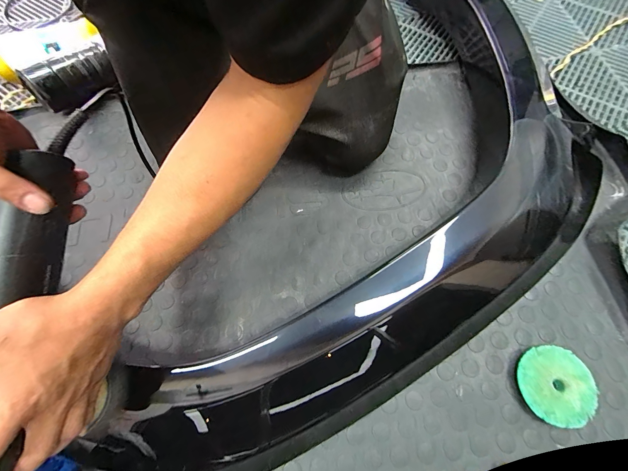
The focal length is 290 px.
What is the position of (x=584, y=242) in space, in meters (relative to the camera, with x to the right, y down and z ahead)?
(0.435, 0.011, 0.475)

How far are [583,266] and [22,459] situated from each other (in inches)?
27.88

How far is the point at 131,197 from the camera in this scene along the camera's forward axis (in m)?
0.557

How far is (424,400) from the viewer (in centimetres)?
40.6

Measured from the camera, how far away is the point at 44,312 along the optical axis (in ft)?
0.753

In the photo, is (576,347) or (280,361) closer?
(576,347)

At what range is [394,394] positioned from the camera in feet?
1.366

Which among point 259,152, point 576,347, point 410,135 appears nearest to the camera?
point 259,152

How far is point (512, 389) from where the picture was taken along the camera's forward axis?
1.338 feet

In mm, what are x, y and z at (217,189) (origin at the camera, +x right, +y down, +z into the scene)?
(-79, -38, 239)

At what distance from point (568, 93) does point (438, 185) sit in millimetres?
368

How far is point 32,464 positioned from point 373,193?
0.517m

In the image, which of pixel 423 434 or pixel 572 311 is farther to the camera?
pixel 572 311

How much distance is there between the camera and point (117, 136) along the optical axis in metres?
0.585

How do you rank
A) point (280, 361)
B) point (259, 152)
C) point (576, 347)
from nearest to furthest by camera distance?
point (259, 152), point (576, 347), point (280, 361)

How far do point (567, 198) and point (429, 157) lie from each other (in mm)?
220

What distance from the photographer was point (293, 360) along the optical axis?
30.22 inches

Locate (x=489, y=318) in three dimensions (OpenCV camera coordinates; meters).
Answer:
(0.266, 0.125, 0.446)

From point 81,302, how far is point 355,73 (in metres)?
0.405

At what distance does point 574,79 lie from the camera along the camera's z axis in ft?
2.006

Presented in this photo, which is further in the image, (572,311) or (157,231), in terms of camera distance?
(572,311)

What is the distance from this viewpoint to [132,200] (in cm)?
55.4

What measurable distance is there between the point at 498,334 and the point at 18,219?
22.93 inches
